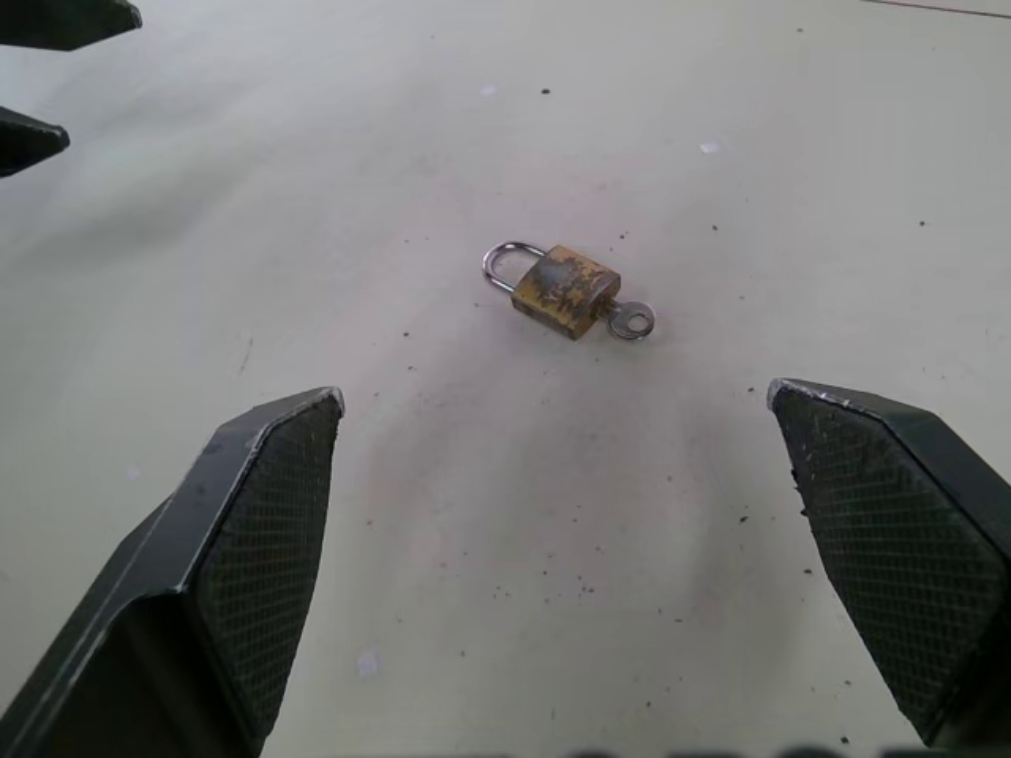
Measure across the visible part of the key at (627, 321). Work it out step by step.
Physical span ≈ 1.2 cm
Opposite edges: (607, 321), (654, 321)
Apparent span = 654 - 607 = 47 px
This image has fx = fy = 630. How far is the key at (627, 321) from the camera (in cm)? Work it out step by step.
Depth = focal length · physical span / apparent span = 630 · 1.2 / 47 = 16.1 cm
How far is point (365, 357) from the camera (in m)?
0.178
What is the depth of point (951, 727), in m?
0.065
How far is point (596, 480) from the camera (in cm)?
14.5
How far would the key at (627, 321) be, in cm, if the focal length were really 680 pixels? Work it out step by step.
Depth = focal length · physical span / apparent span = 680 · 1.2 / 47 = 17.4 cm
